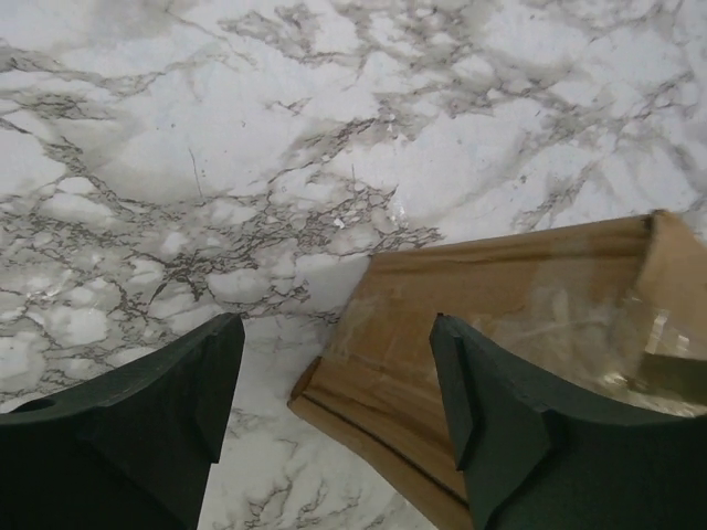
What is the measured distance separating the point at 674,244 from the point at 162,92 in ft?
0.918

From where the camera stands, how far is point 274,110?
0.975 ft

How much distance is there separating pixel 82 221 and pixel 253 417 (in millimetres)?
162

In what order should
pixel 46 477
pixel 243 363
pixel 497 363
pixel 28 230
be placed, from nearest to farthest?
pixel 46 477 < pixel 497 363 < pixel 28 230 < pixel 243 363

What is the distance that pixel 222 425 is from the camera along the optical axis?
0.434 ft

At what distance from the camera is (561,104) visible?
411 millimetres

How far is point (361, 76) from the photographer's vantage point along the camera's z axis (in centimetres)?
32.5

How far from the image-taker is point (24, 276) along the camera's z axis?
0.239 metres

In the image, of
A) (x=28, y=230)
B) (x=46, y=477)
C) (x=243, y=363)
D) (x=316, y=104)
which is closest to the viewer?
(x=46, y=477)

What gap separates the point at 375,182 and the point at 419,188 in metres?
0.039

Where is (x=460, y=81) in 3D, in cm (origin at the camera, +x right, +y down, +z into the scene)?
(8.7, -15.9, 36.2)

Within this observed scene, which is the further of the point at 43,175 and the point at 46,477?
the point at 43,175

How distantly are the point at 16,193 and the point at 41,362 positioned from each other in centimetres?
9.5

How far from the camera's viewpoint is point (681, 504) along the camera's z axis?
4.4 centimetres

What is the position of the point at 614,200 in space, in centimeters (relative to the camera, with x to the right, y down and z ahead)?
(26.5, -7.2, 44.2)

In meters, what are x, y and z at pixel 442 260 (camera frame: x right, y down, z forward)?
(0.047, -0.006, 0.241)

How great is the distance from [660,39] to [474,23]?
263 millimetres

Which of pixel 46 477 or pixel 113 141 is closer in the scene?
pixel 46 477

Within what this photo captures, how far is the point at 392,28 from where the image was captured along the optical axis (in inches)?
13.24

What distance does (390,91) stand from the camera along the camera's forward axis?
1.098 feet

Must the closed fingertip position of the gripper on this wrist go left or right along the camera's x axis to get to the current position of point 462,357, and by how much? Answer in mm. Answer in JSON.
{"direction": "right", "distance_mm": 36}

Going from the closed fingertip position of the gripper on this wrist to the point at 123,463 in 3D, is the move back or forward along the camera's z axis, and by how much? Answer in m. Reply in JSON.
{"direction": "back", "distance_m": 0.074}

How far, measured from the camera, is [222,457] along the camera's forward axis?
281 millimetres

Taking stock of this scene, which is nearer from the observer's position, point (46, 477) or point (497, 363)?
point (46, 477)

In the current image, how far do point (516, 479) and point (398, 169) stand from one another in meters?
0.283

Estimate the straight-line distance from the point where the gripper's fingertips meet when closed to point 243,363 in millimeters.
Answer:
160

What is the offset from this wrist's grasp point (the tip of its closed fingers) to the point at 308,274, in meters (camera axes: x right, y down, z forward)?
(-0.027, -0.016, 0.157)
